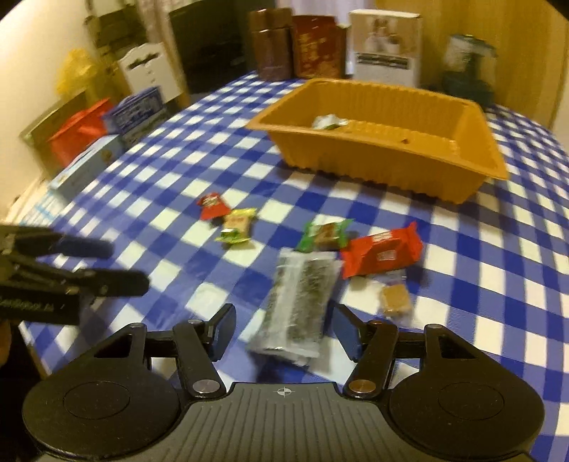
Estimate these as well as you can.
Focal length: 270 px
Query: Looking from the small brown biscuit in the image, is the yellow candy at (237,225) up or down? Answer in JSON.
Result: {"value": "up"}
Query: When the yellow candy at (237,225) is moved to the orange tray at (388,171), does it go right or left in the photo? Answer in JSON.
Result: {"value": "right"}
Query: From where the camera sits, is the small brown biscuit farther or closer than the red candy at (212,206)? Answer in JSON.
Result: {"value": "closer"}
